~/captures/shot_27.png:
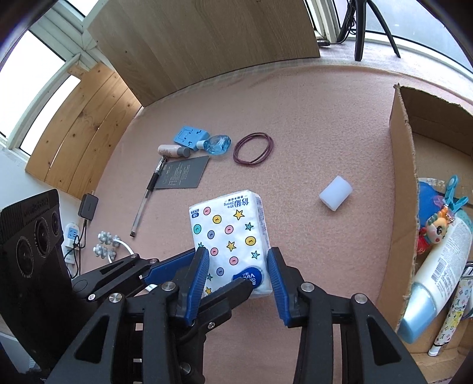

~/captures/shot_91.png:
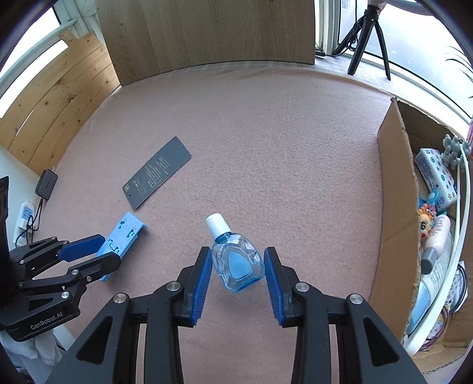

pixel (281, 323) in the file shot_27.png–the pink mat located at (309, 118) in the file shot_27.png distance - 0.238 m
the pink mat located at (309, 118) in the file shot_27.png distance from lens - 0.205 m
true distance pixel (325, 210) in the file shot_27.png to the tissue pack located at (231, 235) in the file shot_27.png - 0.101 m
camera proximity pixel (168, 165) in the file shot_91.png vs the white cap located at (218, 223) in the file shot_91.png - the white cap located at (218, 223) in the file shot_91.png
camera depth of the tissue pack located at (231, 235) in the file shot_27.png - 0.116 m
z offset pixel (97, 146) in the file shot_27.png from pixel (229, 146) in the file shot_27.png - 0.180 m
